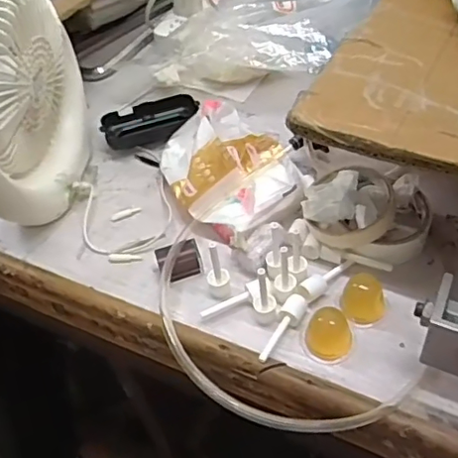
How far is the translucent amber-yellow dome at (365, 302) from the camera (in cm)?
47.2
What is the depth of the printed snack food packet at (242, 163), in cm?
56.1
